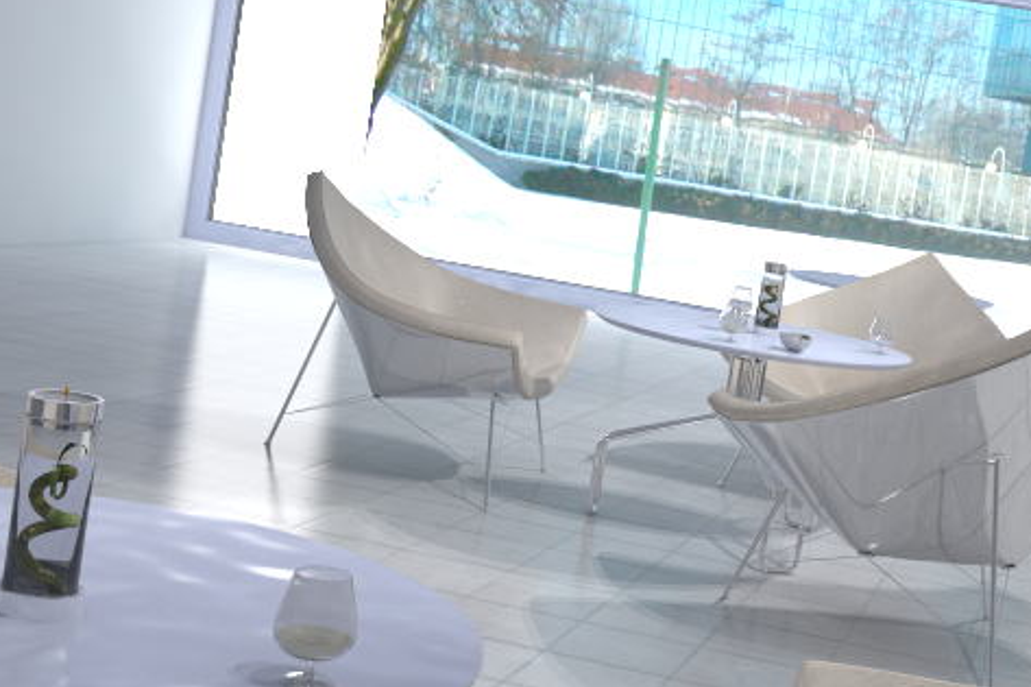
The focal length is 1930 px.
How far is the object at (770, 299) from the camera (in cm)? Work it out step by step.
Edge pixels: (776, 261), (765, 328)
Physical size ≈ 17.4 cm
Apparent size = √((776 − 765)² + (328 − 261)²) = 68 px
Depth = focal length × physical size / apparent size = 1930 × 17.4 / 68 = 493.9 cm
